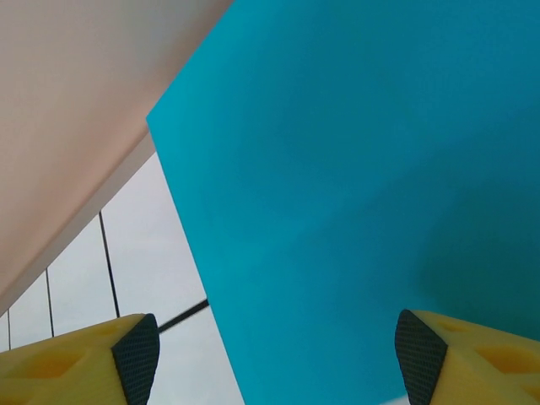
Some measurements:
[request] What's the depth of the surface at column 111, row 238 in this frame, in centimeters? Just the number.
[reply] 22.1
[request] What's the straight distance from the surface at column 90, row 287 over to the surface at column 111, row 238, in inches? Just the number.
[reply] 1.7
